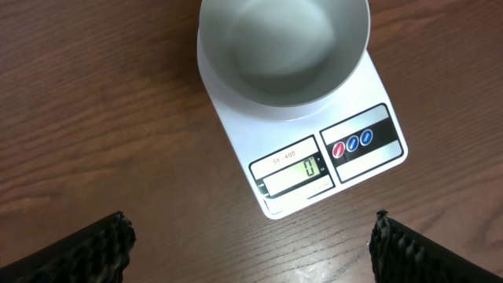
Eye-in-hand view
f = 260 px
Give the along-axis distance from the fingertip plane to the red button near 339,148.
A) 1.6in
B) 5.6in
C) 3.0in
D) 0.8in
B

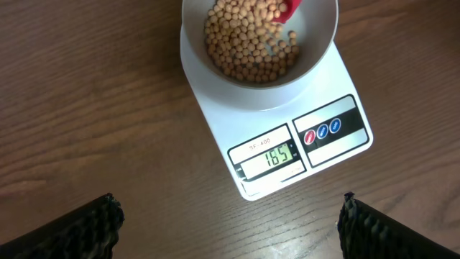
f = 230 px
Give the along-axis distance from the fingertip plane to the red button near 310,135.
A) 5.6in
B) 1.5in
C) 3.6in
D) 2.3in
A

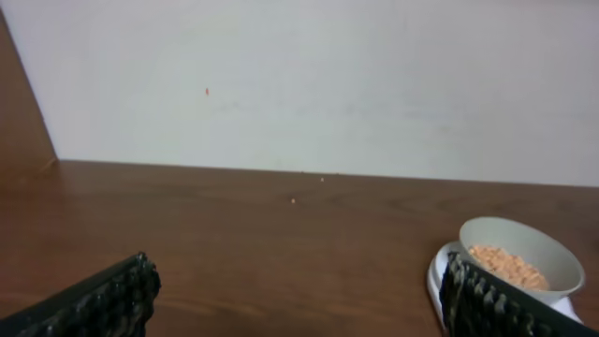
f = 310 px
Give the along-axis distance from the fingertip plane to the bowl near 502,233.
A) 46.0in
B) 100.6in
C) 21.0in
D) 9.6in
D

